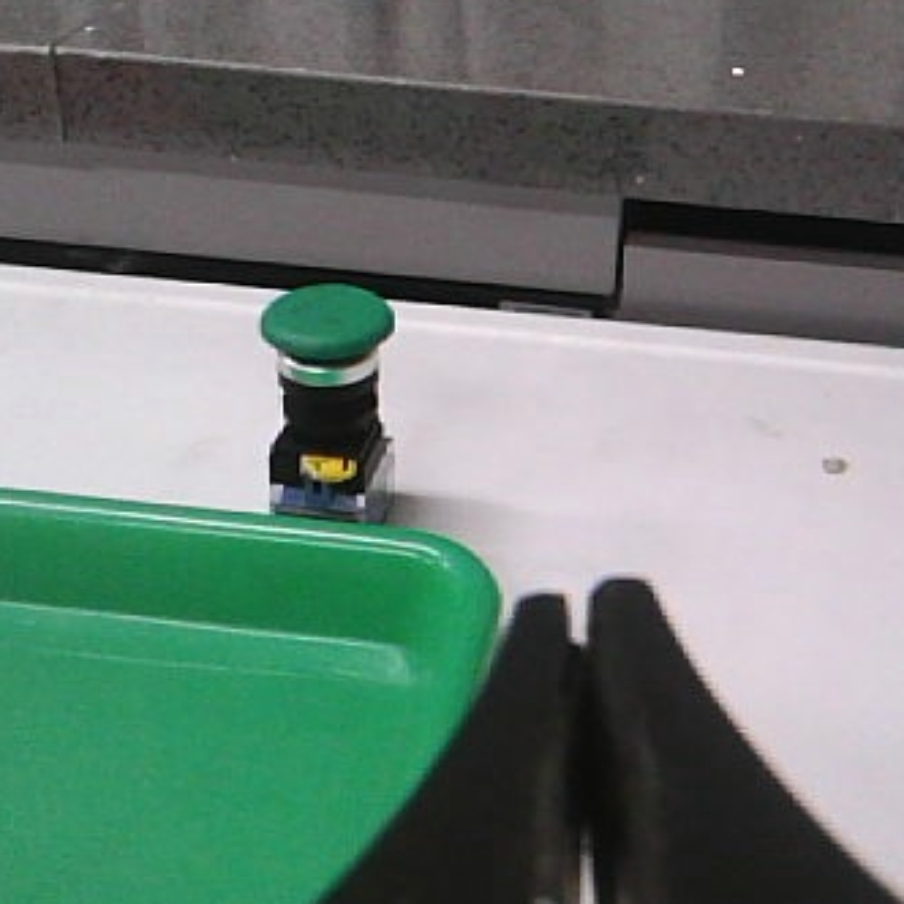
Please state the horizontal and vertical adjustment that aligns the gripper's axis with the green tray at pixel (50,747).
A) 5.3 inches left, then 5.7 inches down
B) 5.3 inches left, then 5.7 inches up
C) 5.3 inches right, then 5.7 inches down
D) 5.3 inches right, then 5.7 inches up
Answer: A
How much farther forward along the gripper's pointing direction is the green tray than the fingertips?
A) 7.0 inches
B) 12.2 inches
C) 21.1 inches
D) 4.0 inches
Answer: A
